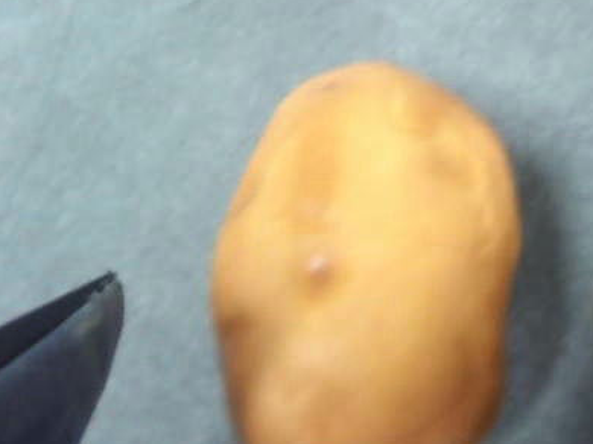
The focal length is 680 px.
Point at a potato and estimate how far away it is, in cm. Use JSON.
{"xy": [367, 275], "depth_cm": 12.2}
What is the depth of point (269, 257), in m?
0.128
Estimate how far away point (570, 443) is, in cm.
15.2
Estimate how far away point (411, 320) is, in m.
0.120
